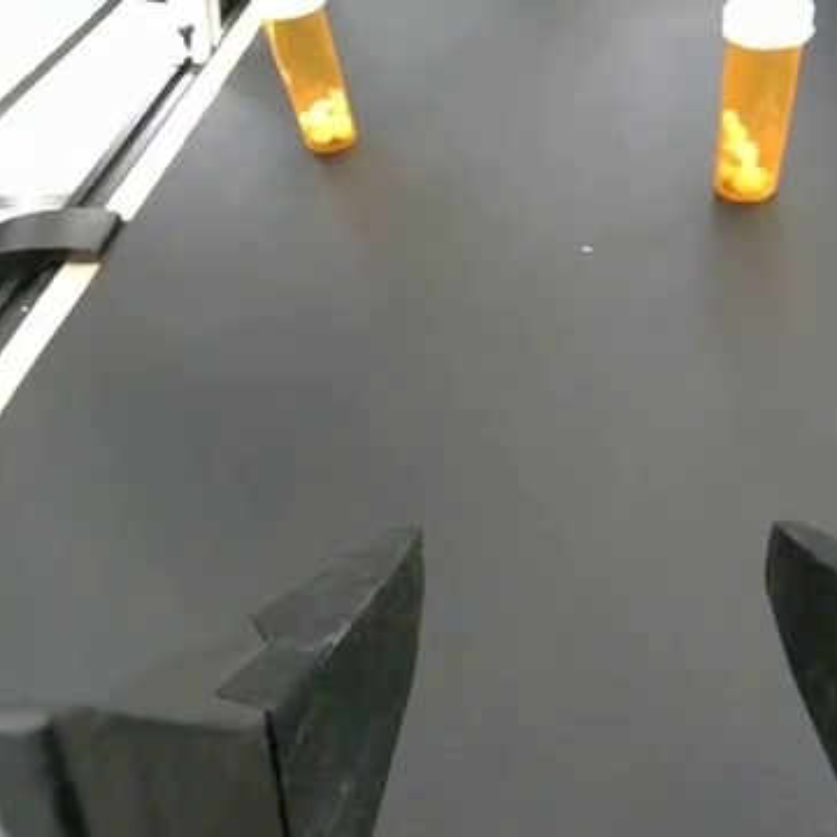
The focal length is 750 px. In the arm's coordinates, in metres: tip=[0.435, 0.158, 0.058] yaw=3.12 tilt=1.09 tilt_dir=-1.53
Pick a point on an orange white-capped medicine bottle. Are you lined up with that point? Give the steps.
Orange white-capped medicine bottle: at (294, 38)
Going straight down, the gripper lands at: (608, 715)
Gap right in the picture ≈ -0.098 m
Gap up in the picture ≈ 0.235 m
Picture right, in the arm's axes = (cos(yaw), sin(yaw)) = (cos(3.12), sin(3.12)) = (-1.000, 0.022)
Picture up, in the arm's axes = (-sin(yaw), cos(yaw)) = (-0.022, -1.000)
Move = gap right × picture right + gap up × picture up = -0.098 × (-1.000, 0.022) + 0.235 × (-0.022, -1.000) = (0.093, -0.237) m
New position = tip + move = (0.435, 0.158) + (0.093, -0.237) = (0.528, -0.079) m
Distance to move = √(0.093² + (-0.237)²) = 0.255 m
Lined up (within 0.02 m)? 0.255 ≥ 0.02, so no
